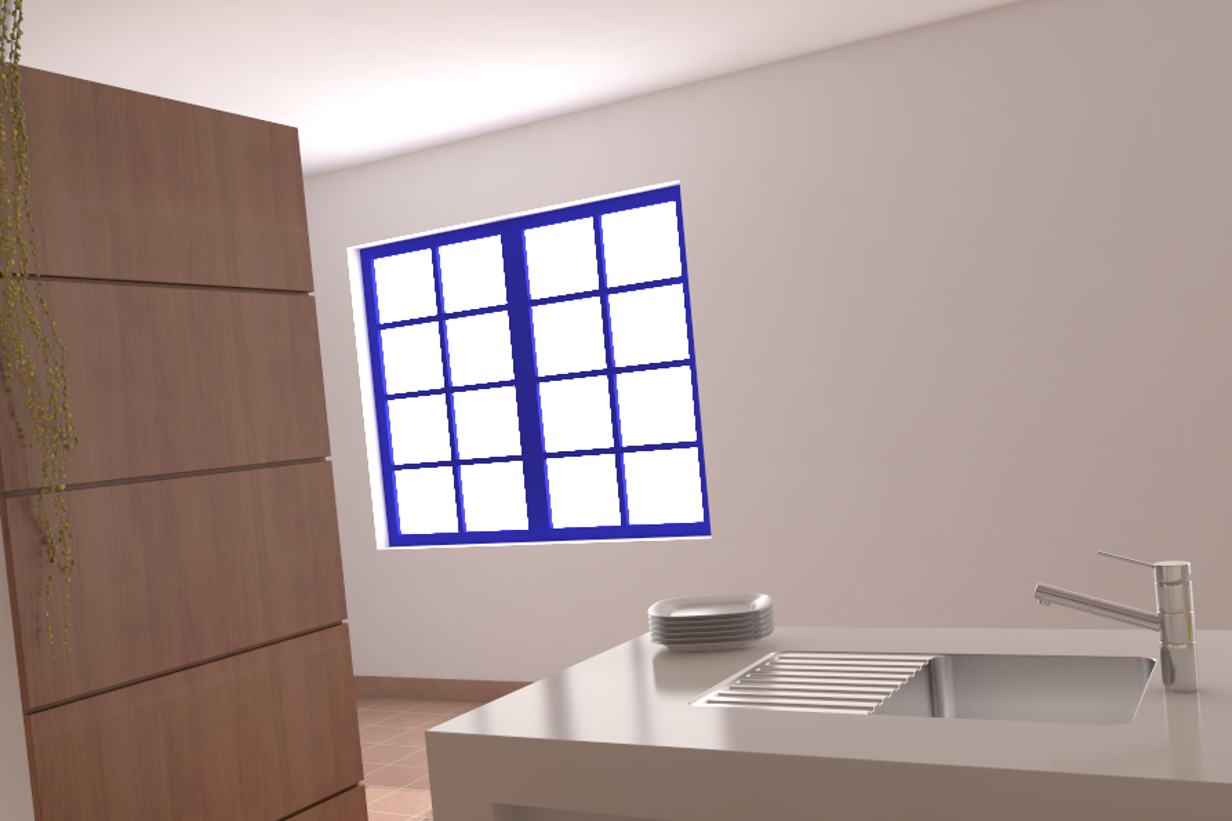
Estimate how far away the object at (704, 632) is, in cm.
228.1
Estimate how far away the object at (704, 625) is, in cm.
228.1
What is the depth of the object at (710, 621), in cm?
228.0
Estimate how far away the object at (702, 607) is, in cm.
227.9
